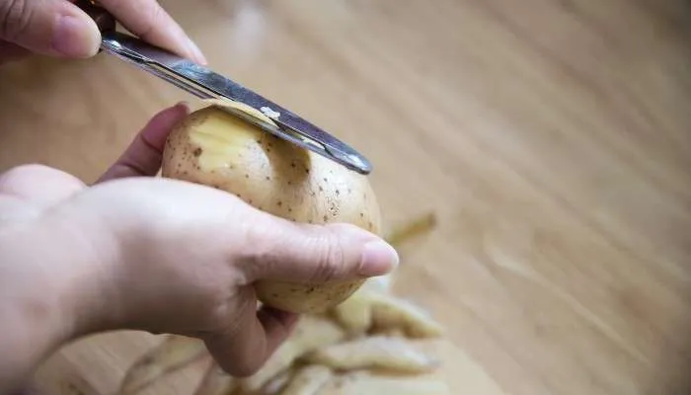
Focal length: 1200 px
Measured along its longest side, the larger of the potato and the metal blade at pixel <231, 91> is the metal blade.
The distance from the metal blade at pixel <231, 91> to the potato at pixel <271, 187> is 3.7 cm.
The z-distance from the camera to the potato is 43.2 cm.
